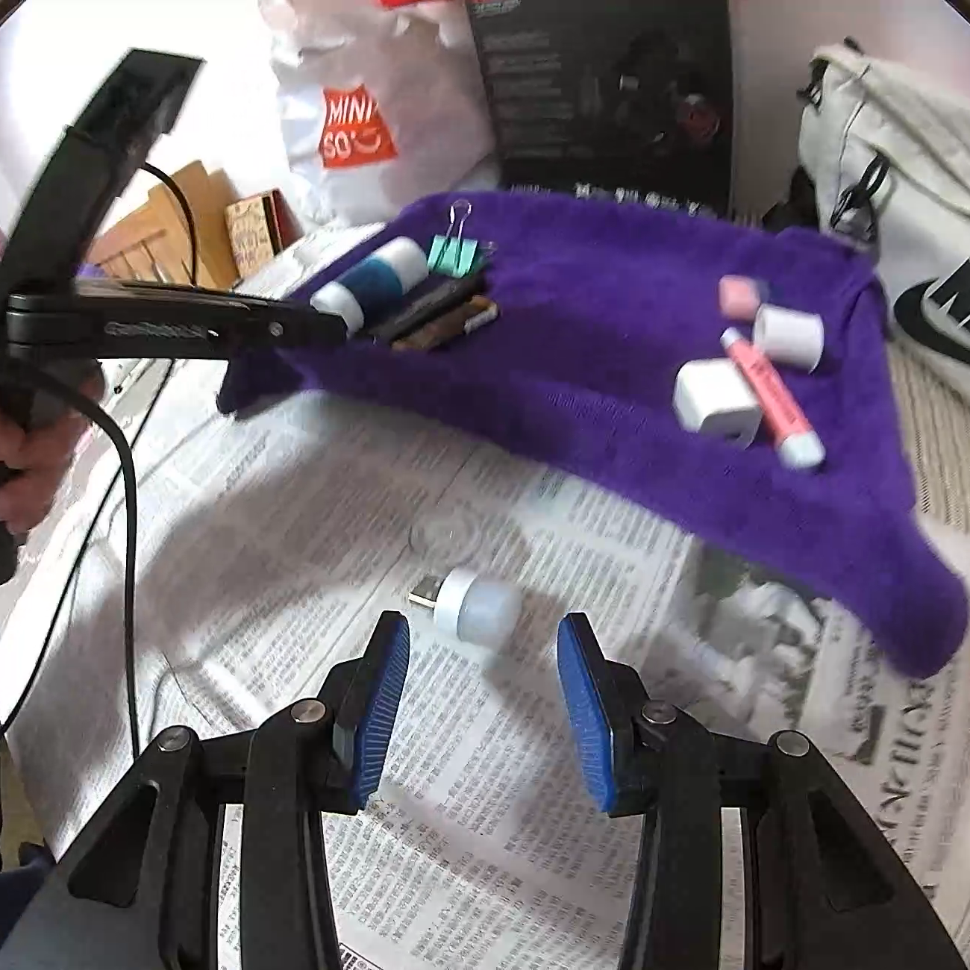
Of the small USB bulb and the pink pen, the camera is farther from the pink pen.
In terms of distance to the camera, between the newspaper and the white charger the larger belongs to the newspaper.
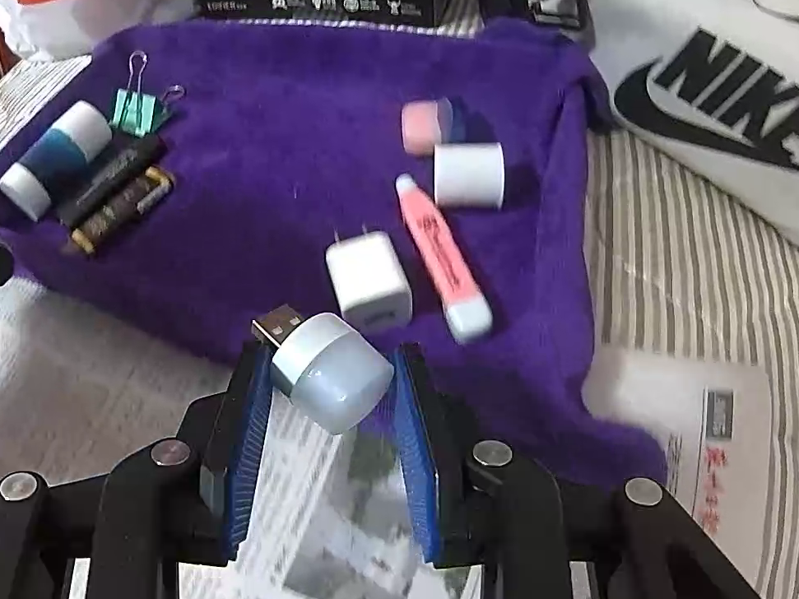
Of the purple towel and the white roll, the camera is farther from the purple towel.
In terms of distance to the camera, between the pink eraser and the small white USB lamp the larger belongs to the pink eraser.
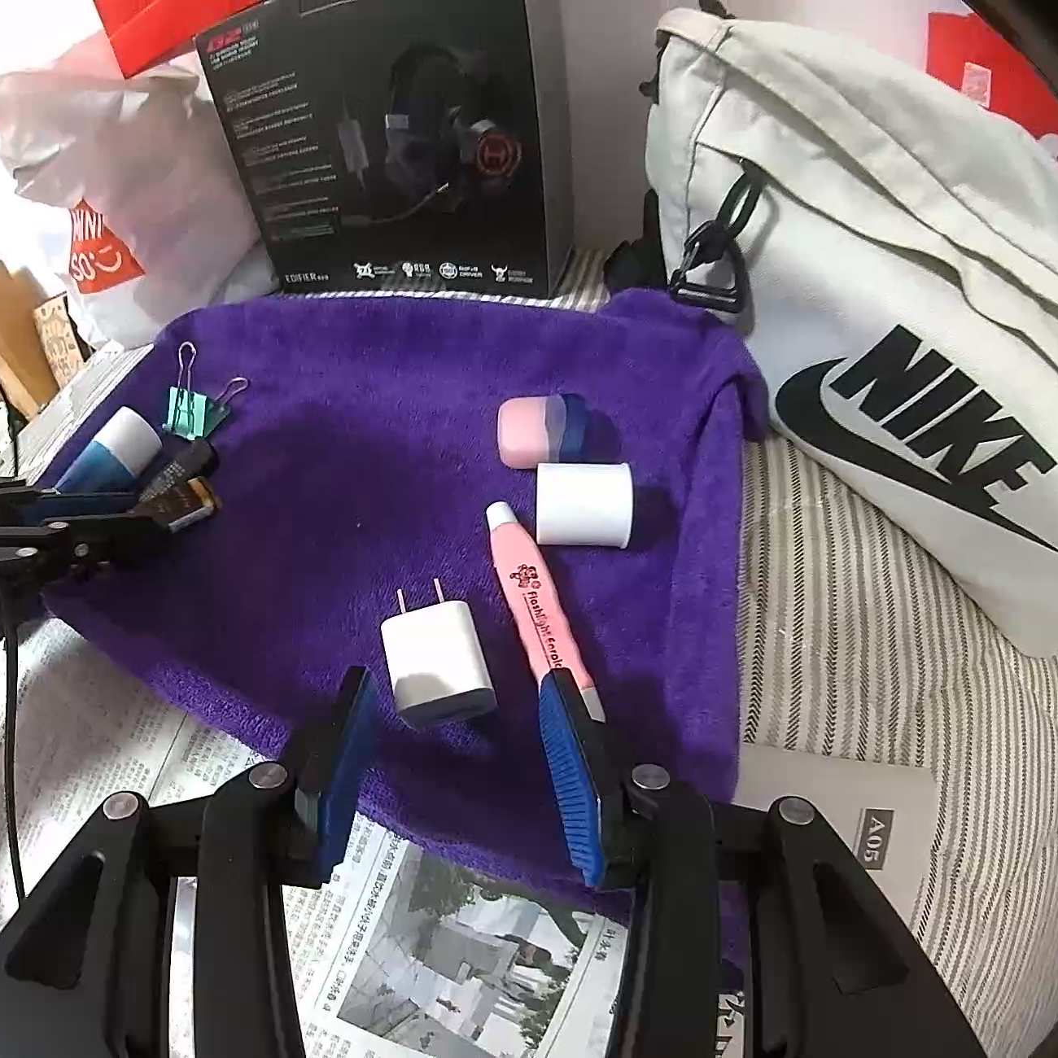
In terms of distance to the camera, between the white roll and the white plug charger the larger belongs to the white roll.
